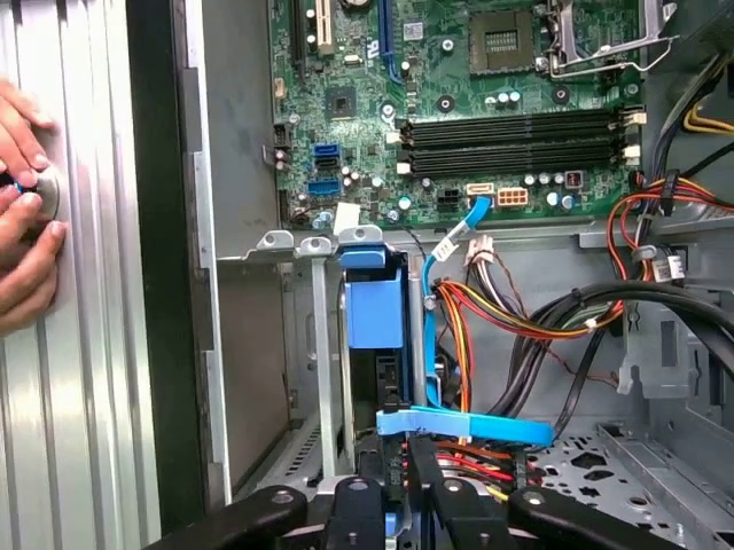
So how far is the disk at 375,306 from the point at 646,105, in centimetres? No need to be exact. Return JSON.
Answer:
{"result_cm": 25}
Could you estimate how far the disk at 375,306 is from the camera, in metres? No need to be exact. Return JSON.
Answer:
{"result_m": 0.18}
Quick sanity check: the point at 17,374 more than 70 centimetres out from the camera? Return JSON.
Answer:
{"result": false}
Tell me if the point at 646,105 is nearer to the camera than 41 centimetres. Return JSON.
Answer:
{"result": true}
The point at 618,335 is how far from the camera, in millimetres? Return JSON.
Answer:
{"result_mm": 311}
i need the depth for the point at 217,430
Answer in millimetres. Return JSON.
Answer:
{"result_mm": 177}
